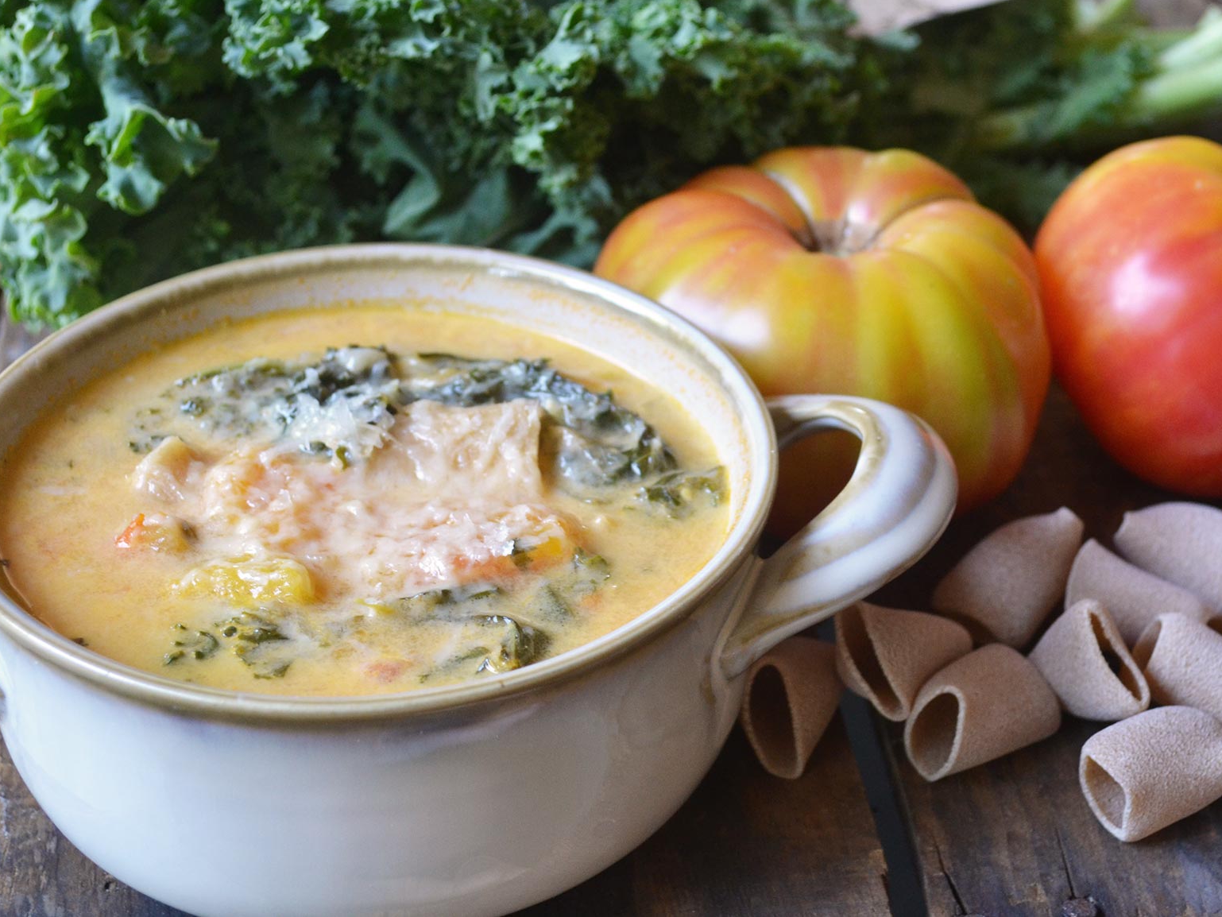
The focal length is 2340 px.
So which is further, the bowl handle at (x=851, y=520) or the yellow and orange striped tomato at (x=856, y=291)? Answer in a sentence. That's the yellow and orange striped tomato.
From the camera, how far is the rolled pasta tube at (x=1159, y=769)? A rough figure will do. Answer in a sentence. The depth is 399 millimetres.
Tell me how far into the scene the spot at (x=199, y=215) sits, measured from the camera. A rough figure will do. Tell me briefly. Approximately 504 millimetres.
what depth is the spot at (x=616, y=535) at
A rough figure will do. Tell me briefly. 392 millimetres from the camera.
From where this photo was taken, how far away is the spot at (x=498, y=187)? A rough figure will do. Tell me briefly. 509 millimetres.
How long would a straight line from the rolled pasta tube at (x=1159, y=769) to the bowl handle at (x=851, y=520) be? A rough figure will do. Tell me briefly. About 71 millimetres apart.
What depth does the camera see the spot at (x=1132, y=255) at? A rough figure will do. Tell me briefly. Close to 478 millimetres.
